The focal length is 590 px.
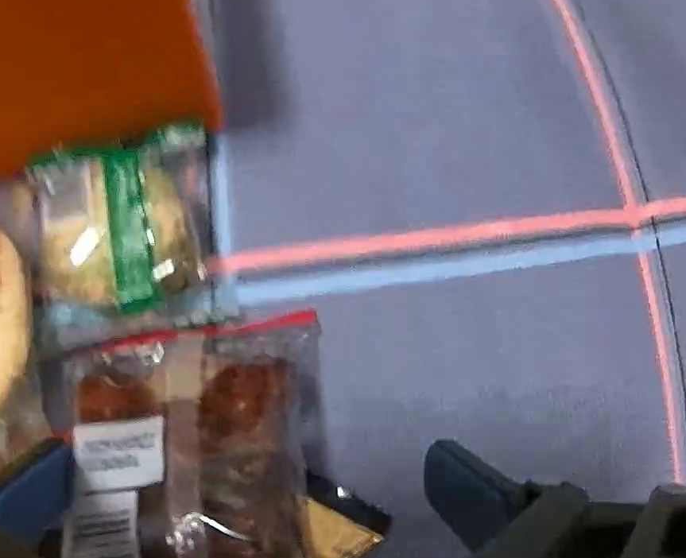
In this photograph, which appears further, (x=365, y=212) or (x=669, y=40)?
(x=669, y=40)

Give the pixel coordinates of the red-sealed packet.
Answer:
(211, 451)

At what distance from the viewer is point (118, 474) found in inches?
4.87

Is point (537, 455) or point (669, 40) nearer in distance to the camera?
point (537, 455)

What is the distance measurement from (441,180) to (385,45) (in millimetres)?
62

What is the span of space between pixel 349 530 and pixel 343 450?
0.028m

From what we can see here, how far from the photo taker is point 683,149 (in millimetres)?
214

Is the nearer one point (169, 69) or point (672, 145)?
point (169, 69)

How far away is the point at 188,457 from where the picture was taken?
0.125 metres

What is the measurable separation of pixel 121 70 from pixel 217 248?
68mm

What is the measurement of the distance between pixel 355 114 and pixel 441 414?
0.359 feet

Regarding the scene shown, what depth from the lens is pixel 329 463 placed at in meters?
0.175

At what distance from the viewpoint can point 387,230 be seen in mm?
198

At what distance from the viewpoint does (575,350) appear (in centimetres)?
18.9

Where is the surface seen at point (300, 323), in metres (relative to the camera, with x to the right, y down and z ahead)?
(-0.013, 0.014, 0.185)

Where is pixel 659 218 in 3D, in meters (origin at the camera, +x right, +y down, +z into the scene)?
(0.123, -0.024, 0.205)

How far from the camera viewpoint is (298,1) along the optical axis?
0.744 ft

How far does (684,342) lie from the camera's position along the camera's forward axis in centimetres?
19.1
